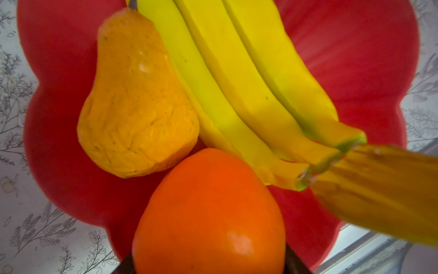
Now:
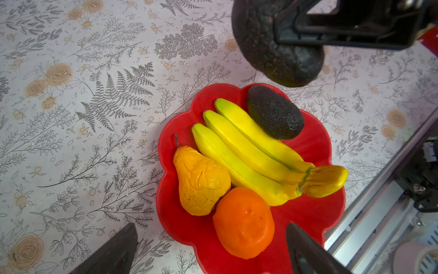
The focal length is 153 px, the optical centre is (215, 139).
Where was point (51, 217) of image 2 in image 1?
out of view
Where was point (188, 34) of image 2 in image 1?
out of view
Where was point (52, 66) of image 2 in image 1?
out of view
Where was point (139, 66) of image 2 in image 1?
out of view
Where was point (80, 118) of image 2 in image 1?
out of view
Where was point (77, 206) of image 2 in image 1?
out of view
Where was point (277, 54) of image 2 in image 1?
moved
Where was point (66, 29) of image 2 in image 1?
out of view
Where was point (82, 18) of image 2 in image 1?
out of view
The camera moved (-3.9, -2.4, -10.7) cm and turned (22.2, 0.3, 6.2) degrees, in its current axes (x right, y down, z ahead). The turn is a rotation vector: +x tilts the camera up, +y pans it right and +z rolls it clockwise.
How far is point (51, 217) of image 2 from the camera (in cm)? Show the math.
Match in image 1: out of view, so can't triangulate
Depth: about 21.4 cm
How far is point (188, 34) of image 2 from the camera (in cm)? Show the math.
Match in image 1: out of view, so can't triangulate
Depth: about 32.8 cm
